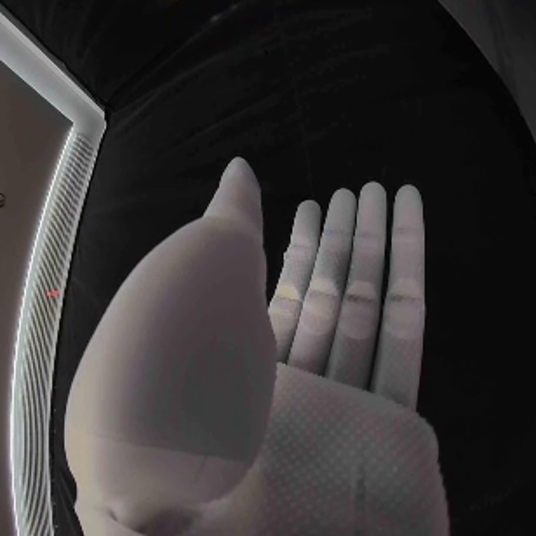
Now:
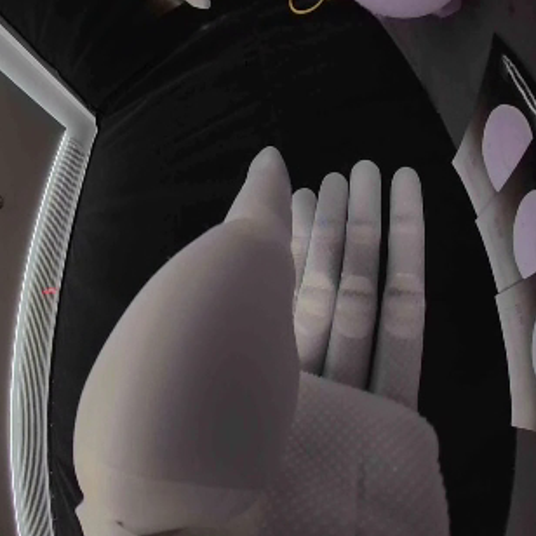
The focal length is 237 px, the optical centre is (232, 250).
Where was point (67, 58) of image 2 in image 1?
[73, 50]
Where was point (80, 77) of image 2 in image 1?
[88, 70]
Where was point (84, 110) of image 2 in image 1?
[92, 104]
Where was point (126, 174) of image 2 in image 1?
[133, 173]
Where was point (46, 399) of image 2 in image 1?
[48, 405]
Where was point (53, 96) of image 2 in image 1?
[59, 90]
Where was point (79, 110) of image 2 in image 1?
[87, 104]
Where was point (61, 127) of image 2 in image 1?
[68, 122]
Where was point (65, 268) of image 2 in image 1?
[70, 271]
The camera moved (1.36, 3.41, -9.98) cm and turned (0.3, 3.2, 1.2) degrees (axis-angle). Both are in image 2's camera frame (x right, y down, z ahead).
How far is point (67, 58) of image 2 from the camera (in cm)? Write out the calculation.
Same point in image 1: (73, 50)
Lens distortion: too large to triangulate
Depth ≈ 113.3 cm
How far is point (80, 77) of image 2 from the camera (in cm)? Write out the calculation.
Same point in image 1: (88, 70)
Lens distortion: too large to triangulate
Depth ≈ 127.2 cm
